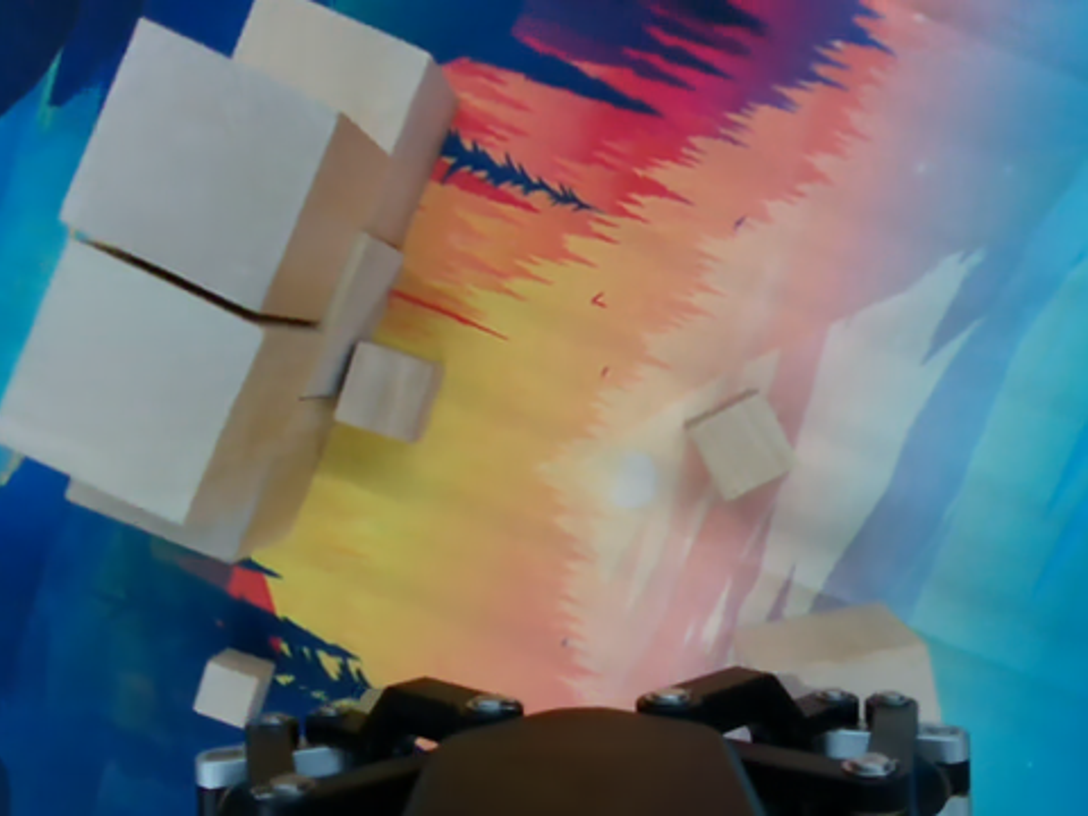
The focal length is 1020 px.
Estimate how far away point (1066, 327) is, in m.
0.391
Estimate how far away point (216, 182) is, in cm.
27.5
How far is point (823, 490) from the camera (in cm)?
39.7
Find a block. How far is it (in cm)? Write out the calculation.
Pixel: (232, 173)
Endpoints: (97, 121), (355, 238)
Apparent span = sqrt((355 - 97)^2 + (238 - 121)^2) = 283 px
True span ≈ 7.8 cm
Distance from the camera = focal length * true span / apparent span = 1020 * 7.8 / 283 = 28.1 cm
